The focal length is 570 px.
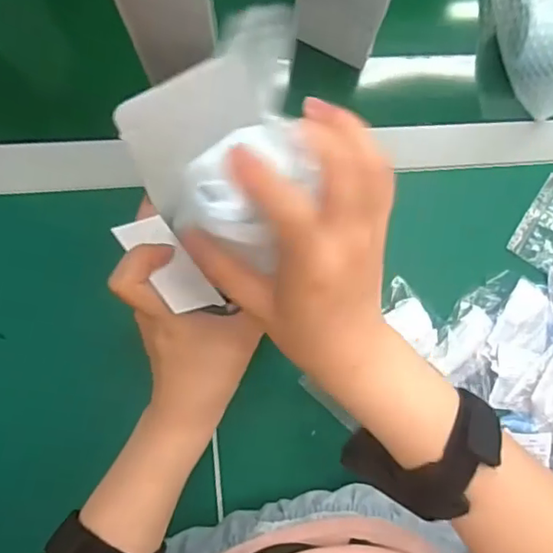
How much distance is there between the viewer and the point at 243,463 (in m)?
0.494

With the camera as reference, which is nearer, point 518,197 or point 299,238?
point 299,238

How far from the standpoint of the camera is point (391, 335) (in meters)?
0.296

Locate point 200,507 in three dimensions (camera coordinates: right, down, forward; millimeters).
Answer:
(-62, 193, 486)

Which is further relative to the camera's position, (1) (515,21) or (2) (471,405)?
(1) (515,21)

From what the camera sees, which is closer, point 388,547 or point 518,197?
point 388,547

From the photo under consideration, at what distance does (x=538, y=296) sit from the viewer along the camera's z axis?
0.495m

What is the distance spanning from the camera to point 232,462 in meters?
0.493

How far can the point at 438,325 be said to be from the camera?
50.0cm

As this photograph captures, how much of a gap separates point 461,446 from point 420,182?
0.965 ft

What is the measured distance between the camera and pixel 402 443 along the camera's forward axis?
0.958 feet

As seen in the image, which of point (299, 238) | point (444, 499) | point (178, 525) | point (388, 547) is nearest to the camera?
point (299, 238)

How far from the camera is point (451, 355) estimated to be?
48.7 cm

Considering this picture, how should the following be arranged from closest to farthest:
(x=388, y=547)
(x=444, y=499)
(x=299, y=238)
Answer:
(x=299, y=238) → (x=444, y=499) → (x=388, y=547)

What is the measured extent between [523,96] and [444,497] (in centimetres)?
38.2

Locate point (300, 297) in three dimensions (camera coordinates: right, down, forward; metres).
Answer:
(0.011, 0.009, 0.252)

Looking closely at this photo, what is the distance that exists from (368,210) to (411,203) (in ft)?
0.911

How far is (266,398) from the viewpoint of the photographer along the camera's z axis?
498 millimetres

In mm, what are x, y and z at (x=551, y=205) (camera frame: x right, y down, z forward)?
(258, -67, 514)

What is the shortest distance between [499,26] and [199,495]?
49.7cm

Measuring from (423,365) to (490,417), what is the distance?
4.5cm

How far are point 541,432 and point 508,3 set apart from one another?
15.22 inches

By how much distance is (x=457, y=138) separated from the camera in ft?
1.672
